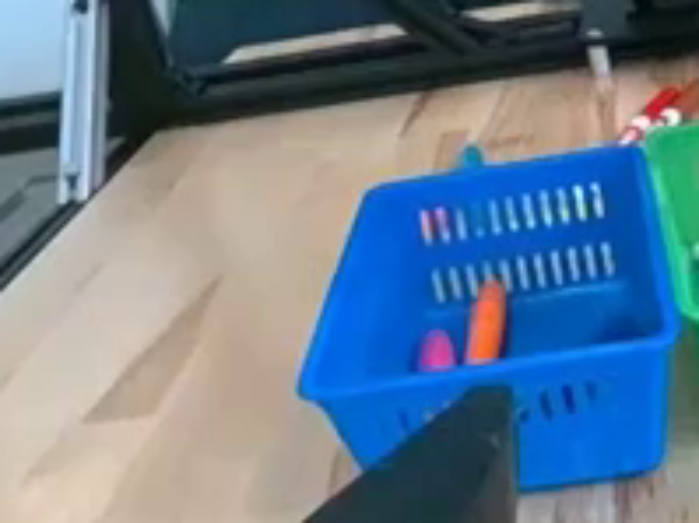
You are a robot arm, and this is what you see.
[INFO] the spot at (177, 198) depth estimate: 69.1 cm
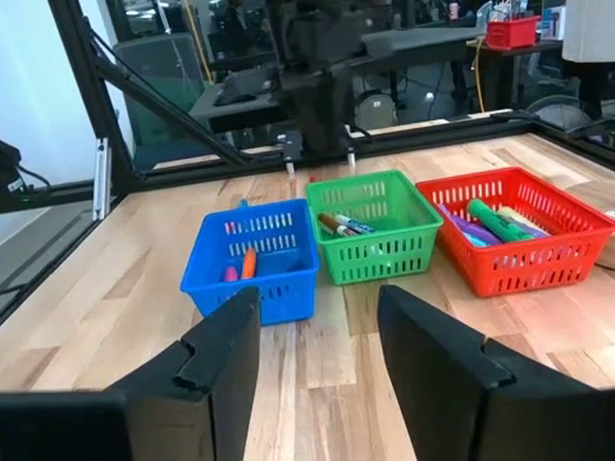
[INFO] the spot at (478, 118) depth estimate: 78.6 cm
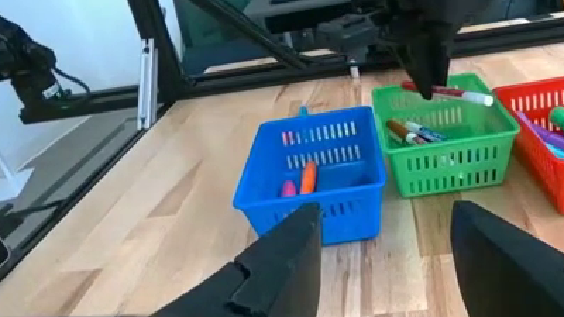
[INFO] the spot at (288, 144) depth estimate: 46.5 cm
